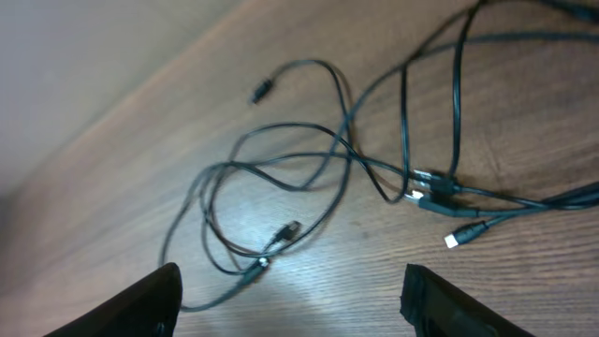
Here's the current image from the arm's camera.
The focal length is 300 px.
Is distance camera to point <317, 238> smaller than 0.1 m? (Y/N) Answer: N
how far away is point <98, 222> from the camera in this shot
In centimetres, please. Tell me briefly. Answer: Point <98, 222> sits 49.5 cm from the camera.
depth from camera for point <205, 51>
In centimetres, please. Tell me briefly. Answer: The z-distance from the camera to point <205, 51> is 43.1 cm.
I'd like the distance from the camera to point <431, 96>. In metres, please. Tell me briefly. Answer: Point <431, 96> appears at a camera distance of 0.235 m.
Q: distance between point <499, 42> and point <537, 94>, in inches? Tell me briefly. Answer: The real-world distance between point <499, 42> and point <537, 94> is approximately 1.9 in.
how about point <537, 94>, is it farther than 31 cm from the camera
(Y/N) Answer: N
